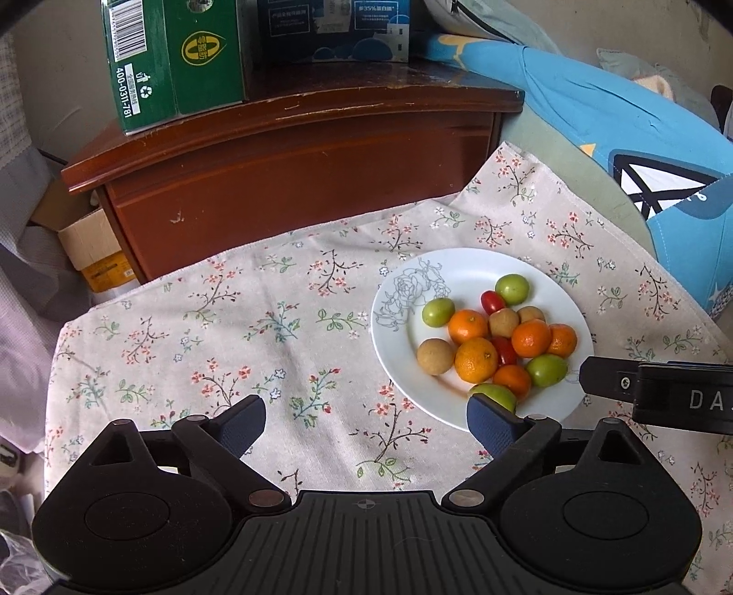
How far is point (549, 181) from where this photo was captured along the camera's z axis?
32.7 centimetres

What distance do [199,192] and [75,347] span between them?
0.718 feet

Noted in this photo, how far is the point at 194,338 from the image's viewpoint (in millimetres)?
288

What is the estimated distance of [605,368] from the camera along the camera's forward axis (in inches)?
5.07

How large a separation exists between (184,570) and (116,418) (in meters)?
0.277

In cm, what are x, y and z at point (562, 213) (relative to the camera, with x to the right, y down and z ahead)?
(20.9, -11.1, 31.3)

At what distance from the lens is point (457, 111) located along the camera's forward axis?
323mm

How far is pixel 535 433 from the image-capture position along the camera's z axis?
0.283 feet

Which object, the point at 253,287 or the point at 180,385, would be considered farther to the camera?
the point at 253,287

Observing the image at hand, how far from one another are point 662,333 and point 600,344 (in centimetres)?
7.0

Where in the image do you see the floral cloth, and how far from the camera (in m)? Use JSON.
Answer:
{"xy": [229, 330], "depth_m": 0.292}

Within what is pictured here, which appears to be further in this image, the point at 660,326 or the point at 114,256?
the point at 114,256

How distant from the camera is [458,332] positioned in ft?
0.883

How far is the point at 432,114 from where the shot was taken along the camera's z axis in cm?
31.7

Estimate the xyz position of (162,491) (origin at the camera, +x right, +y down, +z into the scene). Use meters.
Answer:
(-0.043, 0.037, 0.056)

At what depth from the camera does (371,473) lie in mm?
216

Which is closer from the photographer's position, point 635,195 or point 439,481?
point 439,481

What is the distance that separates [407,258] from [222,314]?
19.0cm
